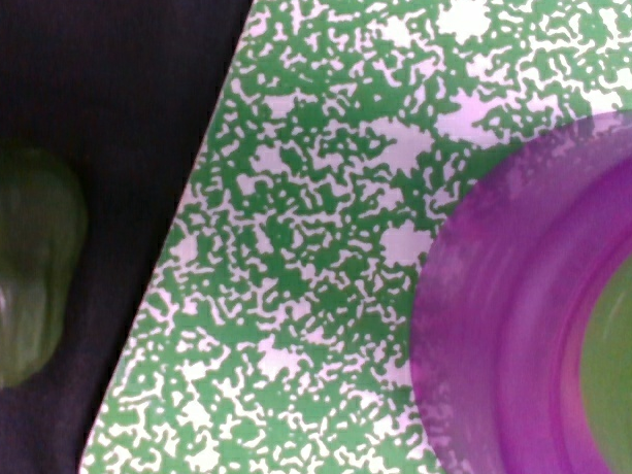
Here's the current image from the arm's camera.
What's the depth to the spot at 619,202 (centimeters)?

About 11.6 cm from the camera.

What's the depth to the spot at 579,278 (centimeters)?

About 11.4 cm from the camera.

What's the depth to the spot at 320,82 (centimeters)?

About 16.1 cm from the camera.

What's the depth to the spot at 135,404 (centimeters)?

About 16.1 cm from the camera.

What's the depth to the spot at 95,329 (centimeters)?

About 16.9 cm from the camera.

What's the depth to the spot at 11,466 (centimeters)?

About 17.0 cm from the camera.

